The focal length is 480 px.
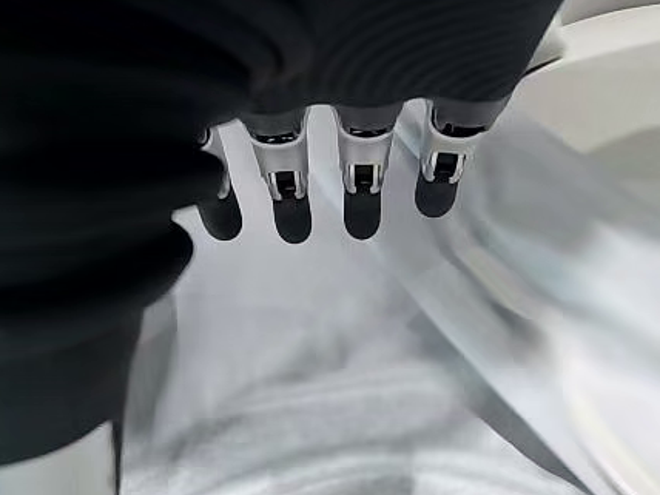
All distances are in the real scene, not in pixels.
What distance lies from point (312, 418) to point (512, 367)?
0.10 meters

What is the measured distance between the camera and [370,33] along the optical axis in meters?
0.07

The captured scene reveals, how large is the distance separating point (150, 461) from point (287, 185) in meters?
0.16

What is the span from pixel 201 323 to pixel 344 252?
98mm

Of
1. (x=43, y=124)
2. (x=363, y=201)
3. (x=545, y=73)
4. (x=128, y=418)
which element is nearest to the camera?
(x=43, y=124)

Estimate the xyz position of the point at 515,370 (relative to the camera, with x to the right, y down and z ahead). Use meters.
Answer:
(0.093, 0.062, 0.238)

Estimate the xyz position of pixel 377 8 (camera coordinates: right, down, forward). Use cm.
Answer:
(0.6, -3.1, 6.5)

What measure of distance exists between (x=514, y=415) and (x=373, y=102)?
188 mm

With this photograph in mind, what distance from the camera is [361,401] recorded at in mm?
239

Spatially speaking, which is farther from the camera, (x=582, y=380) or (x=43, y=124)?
(x=582, y=380)

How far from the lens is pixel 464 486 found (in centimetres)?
20.2

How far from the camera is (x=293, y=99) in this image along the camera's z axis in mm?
85

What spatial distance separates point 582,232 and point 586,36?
292 millimetres

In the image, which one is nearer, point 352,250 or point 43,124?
point 43,124

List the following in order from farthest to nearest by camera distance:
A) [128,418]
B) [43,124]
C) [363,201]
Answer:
1. [128,418]
2. [363,201]
3. [43,124]

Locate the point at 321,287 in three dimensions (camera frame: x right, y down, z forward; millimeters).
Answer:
(-5, 25, 295)

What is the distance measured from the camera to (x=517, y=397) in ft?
0.75

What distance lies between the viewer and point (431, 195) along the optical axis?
0.17 m

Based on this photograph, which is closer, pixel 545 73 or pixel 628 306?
pixel 628 306

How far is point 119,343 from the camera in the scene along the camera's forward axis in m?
0.06

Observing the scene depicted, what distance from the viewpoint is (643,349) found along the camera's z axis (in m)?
0.24

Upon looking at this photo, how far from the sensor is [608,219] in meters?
0.29
